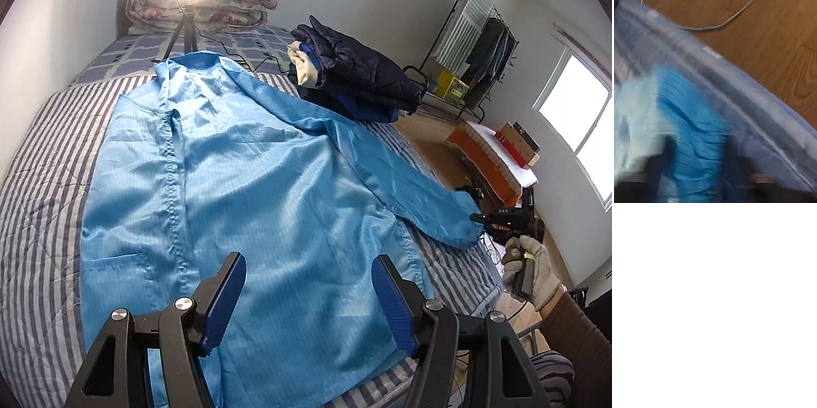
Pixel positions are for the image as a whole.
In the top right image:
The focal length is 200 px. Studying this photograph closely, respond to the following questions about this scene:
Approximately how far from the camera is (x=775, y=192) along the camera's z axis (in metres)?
0.067

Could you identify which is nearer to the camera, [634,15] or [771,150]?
[771,150]

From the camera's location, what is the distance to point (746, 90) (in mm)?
158

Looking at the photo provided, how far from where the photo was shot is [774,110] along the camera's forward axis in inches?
5.65

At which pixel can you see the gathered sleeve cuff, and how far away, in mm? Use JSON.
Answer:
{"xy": [694, 186], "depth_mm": 107}

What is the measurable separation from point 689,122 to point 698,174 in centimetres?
3.4

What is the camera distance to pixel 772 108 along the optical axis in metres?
0.144

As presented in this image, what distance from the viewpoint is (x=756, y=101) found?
0.152m

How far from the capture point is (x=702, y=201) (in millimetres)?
108

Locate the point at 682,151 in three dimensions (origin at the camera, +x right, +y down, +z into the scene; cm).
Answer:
(-1.8, 2.8, 11.0)

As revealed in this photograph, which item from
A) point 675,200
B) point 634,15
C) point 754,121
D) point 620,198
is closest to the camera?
point 620,198

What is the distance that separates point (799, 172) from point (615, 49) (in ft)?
1.025

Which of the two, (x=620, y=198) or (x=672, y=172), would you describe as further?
(x=672, y=172)

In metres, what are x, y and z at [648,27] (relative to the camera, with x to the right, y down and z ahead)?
(-0.091, -0.102, 0.252)

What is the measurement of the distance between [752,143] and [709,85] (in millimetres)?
64

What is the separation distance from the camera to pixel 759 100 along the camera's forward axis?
15.1 centimetres

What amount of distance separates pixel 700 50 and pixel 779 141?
0.372ft

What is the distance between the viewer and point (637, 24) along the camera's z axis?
27.5cm
